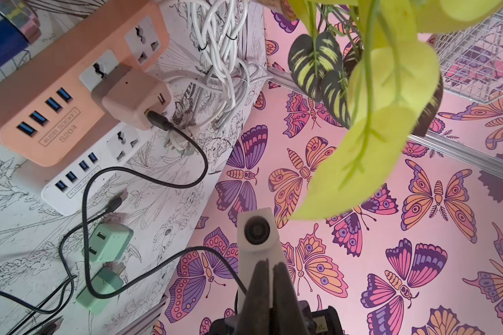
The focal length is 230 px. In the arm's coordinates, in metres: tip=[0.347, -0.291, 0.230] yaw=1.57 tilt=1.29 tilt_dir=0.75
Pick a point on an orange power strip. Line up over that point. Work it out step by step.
Orange power strip: at (62, 97)
Spot straight below the gripper: left of the picture
Offset right in the picture ≈ 0.036 m
Offset up in the picture ≈ -0.045 m
Picture right, in the arm's axes = (cos(yaw), sin(yaw)) = (cos(1.57), sin(1.57)) = (0.001, 1.000)
Picture up, in the arm's axes = (-sin(yaw), cos(yaw)) = (-1.000, 0.001)
Move = offset right × picture right + offset up × picture up = 0.036 × (0.001, 1.000) + (-0.045) × (-1.000, 0.001) = (0.045, 0.036) m
Target = tip + move = (0.347, -0.291) + (0.045, 0.036) = (0.392, -0.255) m
Distance to move = √(0.045² + 0.036²) = 0.058 m
Lined up to begin with (within 0.02 m)? 0.058 ≥ 0.02, so no
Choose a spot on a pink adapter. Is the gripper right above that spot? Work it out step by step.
Pink adapter: at (133, 97)
Spot straight below the gripper: left of the picture
Offset right in the picture ≈ 0.060 m
Offset up in the picture ≈ -0.059 m
Picture right, in the arm's axes = (cos(yaw), sin(yaw)) = (cos(1.57), sin(1.57)) = (0.001, 1.000)
Picture up, in the arm's axes = (-sin(yaw), cos(yaw)) = (-1.000, 0.001)
Move = offset right × picture right + offset up × picture up = 0.060 × (0.001, 1.000) + (-0.059) × (-1.000, 0.001) = (0.059, 0.060) m
Target = tip + move = (0.347, -0.291) + (0.059, 0.060) = (0.406, -0.231) m
Distance to move = √(0.059² + 0.060²) = 0.084 m
Lined up (within 0.02 m)? 0.084 ≥ 0.02, so no
